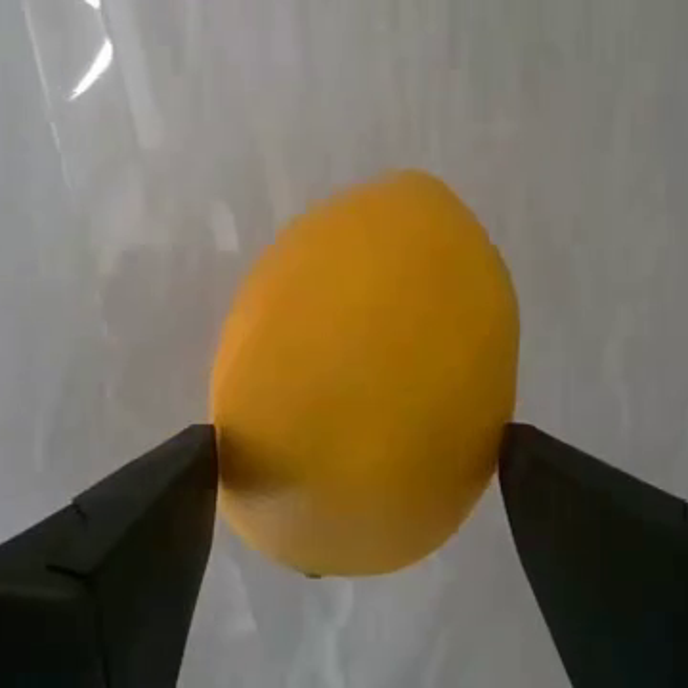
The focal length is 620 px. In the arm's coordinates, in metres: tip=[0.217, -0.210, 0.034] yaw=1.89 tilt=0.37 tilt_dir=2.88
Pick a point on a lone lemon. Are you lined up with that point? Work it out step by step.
Lone lemon: pixel (367, 398)
Where the gripper would land: (367, 457)
Offset right in the picture ≈ -0.002 m
Offset up in the picture ≈ 0.011 m
Picture right, in the arm's axes = (cos(yaw), sin(yaw)) = (cos(1.89), sin(1.89)) = (-0.314, 0.949)
Picture up, in the arm's axes = (-sin(yaw), cos(yaw)) = (-0.949, -0.314)
Move = offset right * picture right + offset up * picture up = -0.002 * (-0.314, 0.949) + 0.011 * (-0.949, -0.314) = (-0.010, -0.005) m
Goal = tip + move = (0.217, -0.210) + (-0.010, -0.005) = (0.207, -0.215) m
Length of the move = sqrt((-0.010)^2 + (-0.005)^2) = 0.011 m
Lined up (within 0.02 m)? 0.011 < 0.02, so yes
